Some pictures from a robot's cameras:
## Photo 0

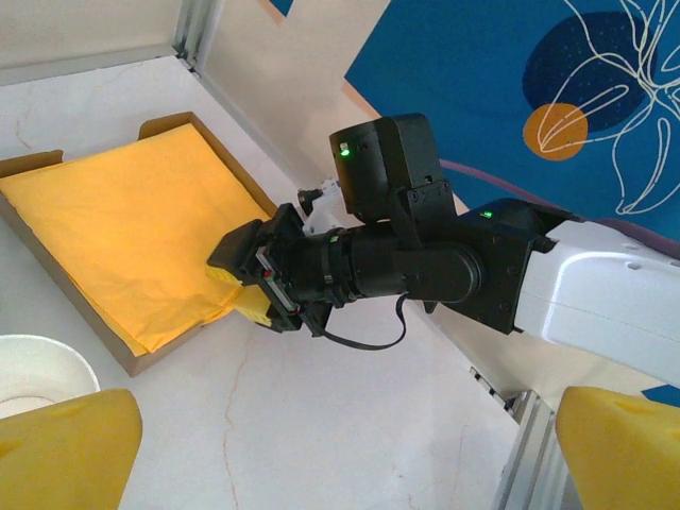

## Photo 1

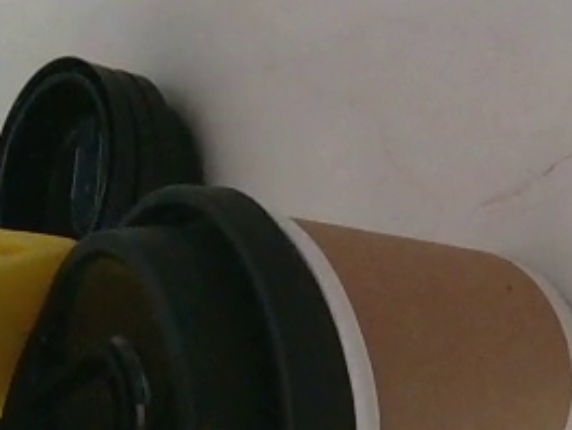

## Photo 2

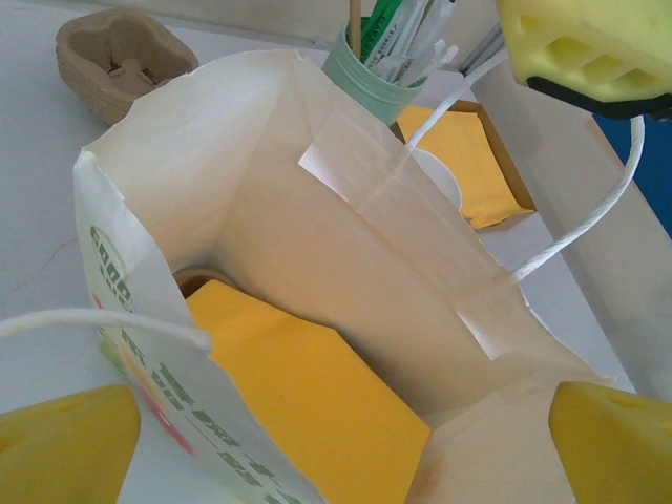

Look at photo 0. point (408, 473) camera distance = 17 in
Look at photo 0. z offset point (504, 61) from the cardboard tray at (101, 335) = 3 in
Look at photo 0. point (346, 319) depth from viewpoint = 20 in
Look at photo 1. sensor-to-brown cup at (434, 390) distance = 6 in
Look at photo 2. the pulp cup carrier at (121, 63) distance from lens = 16 in
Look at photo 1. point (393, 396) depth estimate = 6 in
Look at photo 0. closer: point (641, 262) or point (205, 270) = Point (641, 262)
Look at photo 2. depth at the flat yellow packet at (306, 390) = 11 in
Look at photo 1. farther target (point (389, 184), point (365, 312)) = Point (389, 184)
